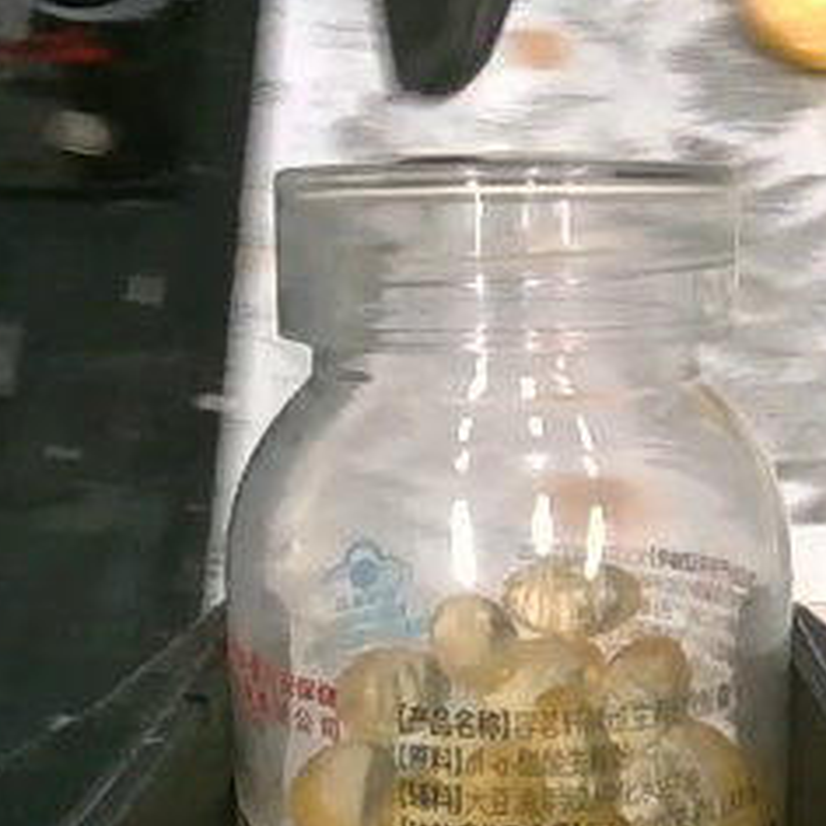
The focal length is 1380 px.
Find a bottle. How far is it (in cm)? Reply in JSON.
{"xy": [512, 530], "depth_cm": 10.1}
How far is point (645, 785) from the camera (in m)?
0.104
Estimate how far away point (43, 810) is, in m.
0.089
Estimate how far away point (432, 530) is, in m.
0.102
